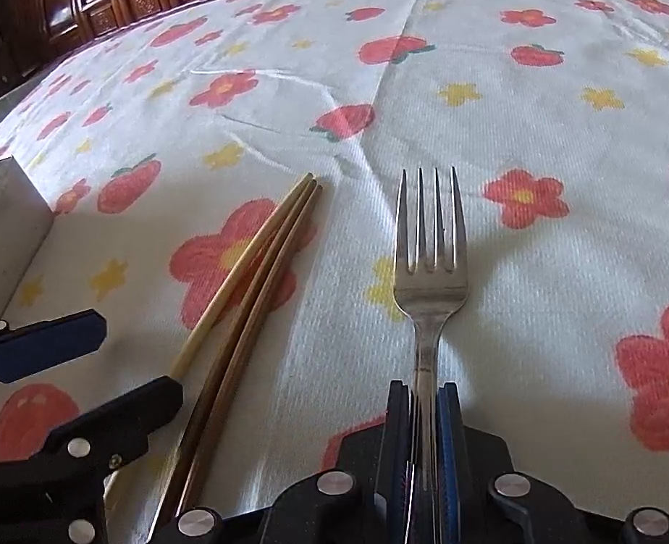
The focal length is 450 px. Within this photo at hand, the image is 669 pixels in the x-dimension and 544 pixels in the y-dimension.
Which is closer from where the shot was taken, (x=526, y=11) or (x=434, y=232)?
(x=434, y=232)

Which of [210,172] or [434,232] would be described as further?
[210,172]

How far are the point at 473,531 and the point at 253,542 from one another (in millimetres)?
40

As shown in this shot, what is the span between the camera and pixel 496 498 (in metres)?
0.070

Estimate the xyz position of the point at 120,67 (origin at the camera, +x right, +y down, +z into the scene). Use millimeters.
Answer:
(-273, -245, 462)

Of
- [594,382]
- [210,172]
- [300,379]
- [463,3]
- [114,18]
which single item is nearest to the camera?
[594,382]

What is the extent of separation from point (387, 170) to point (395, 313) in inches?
3.04

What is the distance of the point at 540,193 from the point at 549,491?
13.2cm

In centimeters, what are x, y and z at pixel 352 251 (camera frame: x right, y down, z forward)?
(0.7, -0.8, 17.3)

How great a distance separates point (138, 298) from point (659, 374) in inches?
8.18

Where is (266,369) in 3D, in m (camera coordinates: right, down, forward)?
(-0.024, 0.033, 0.150)

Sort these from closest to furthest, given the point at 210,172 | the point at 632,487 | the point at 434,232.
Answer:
the point at 632,487 → the point at 434,232 → the point at 210,172

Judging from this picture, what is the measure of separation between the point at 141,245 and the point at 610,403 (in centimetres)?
21.4

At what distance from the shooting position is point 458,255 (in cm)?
15.6

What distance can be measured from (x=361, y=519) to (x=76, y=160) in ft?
1.167

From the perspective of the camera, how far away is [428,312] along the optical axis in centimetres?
14.5

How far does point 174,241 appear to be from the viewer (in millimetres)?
208

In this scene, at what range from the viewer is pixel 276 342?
0.156 meters

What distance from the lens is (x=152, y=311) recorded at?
0.183 m

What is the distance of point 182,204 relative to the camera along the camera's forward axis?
225 mm

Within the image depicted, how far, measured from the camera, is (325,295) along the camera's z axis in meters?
0.162

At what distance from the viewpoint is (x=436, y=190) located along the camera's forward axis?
0.595ft

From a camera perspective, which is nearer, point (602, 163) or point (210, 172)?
point (602, 163)
